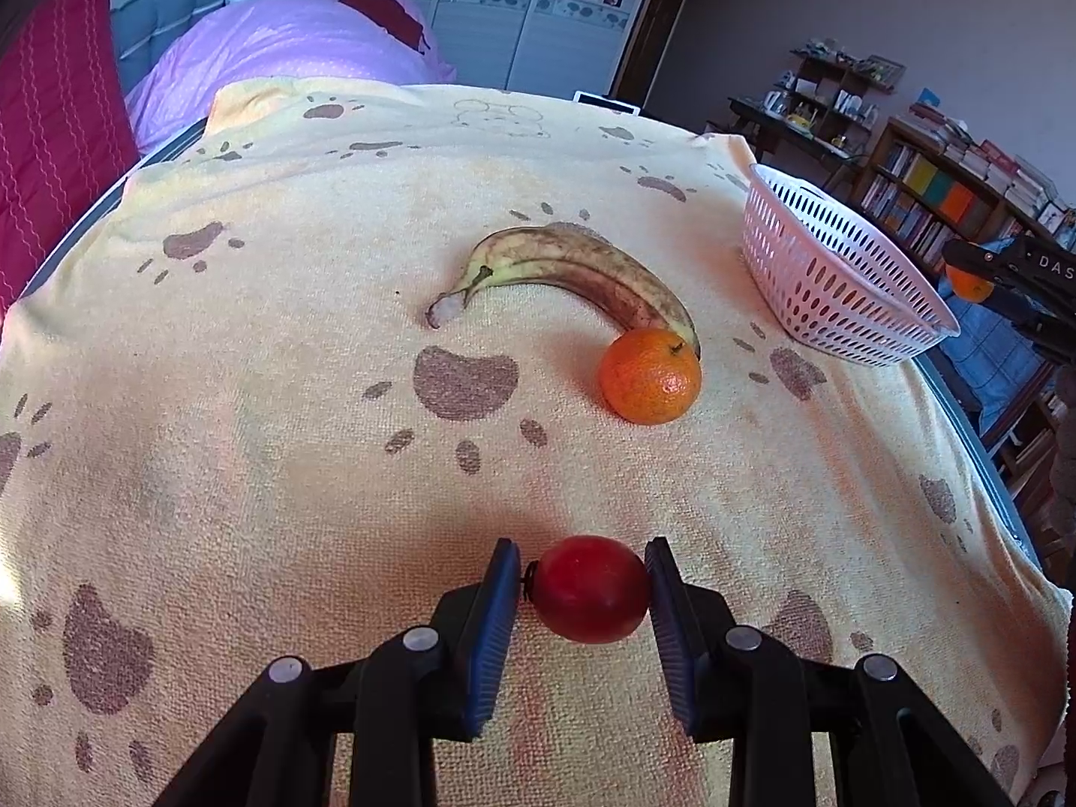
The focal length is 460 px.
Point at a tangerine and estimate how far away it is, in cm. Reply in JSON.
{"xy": [650, 376], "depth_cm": 16.8}
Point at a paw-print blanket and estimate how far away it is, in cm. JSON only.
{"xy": [241, 457], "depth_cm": 12.5}
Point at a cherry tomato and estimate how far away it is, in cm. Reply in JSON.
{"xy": [587, 589], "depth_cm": 10.7}
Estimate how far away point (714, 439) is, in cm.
19.7
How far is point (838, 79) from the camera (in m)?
1.950
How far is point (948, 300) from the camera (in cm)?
131.9
